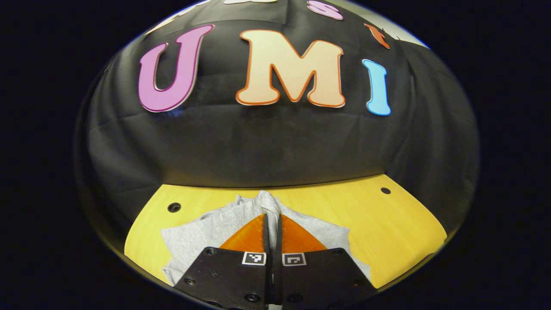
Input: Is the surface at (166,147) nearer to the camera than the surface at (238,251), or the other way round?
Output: The surface at (238,251).
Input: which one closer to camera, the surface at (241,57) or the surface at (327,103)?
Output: The surface at (241,57).
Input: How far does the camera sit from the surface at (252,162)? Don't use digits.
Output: Four hundred forty-three millimetres.
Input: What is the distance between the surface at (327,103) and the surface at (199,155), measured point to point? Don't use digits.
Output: Four hundred forty-eight millimetres.
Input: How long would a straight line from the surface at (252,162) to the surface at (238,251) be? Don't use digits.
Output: Three hundred eighty-three millimetres.
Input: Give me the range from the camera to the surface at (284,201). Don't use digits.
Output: Four hundred thirty-three millimetres.
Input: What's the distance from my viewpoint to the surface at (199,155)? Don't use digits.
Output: Three hundred ninety-one millimetres.
